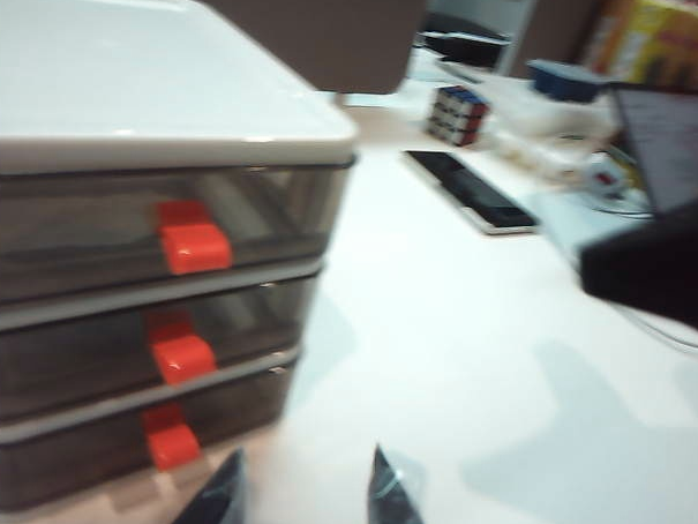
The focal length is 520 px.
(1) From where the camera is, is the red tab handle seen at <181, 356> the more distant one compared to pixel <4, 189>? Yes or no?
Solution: Yes.
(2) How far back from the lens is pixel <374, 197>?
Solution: ~51.3cm.
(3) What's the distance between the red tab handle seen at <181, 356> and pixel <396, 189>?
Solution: ~38.8cm.
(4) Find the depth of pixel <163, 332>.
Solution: ~19.0cm.
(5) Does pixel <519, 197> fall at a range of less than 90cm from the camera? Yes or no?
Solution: Yes.
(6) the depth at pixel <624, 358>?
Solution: ~39.3cm.
